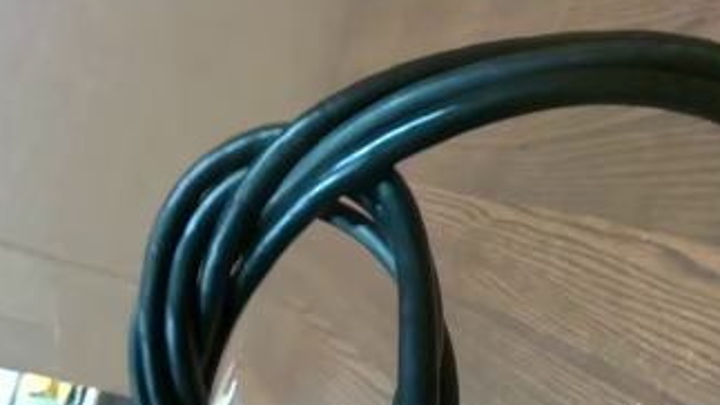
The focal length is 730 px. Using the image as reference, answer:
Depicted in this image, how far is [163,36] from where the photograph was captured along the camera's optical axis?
0.924m

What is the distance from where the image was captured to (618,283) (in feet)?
1.233

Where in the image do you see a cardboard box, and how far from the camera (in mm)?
(3, 92), 875 mm

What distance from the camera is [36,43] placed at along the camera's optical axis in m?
0.880

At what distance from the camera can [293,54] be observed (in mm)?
980

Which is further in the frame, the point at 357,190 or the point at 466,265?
the point at 466,265

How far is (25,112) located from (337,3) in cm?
40.8

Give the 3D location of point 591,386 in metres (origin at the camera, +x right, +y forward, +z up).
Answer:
(0.123, 0.368, -0.098)

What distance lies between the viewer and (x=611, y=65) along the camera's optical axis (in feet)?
0.308

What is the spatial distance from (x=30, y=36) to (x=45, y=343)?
1.206ft

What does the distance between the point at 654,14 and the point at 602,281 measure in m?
0.163

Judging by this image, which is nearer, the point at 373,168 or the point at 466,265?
the point at 373,168

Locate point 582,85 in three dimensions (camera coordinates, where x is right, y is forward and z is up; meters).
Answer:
(0.030, 0.095, 0.015)

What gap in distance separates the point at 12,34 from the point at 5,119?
3.77 inches

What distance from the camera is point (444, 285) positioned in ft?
1.795

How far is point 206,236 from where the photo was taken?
10.8 cm

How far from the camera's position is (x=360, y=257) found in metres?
0.723

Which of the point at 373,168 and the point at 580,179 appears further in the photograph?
the point at 580,179
